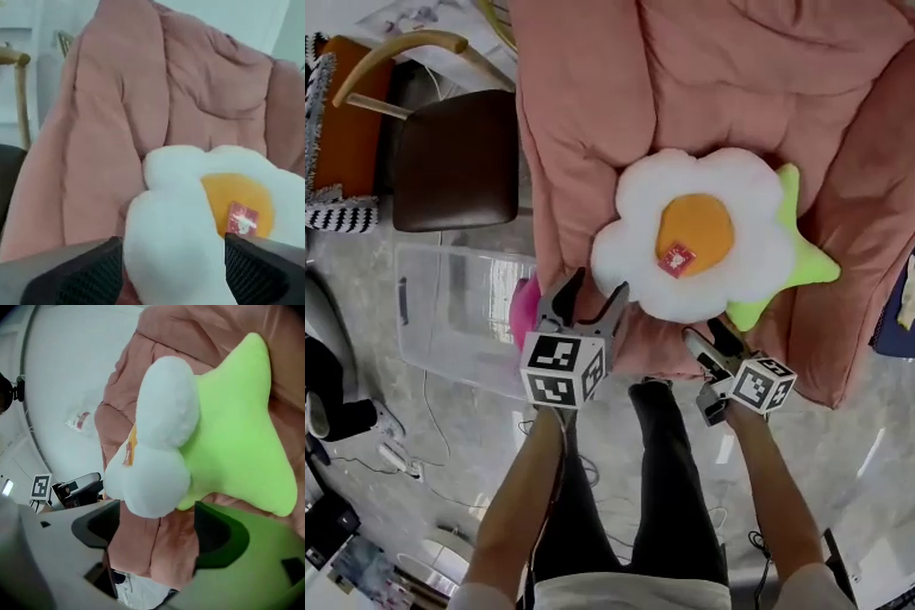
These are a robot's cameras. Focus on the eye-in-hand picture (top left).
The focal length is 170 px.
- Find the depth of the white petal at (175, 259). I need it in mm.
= 118
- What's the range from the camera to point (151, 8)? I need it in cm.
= 29.1
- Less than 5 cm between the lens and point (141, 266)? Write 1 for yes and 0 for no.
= 0
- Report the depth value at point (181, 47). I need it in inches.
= 12.5
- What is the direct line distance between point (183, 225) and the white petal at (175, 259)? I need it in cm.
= 2.9
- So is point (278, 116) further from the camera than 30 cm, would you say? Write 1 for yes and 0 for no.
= 1
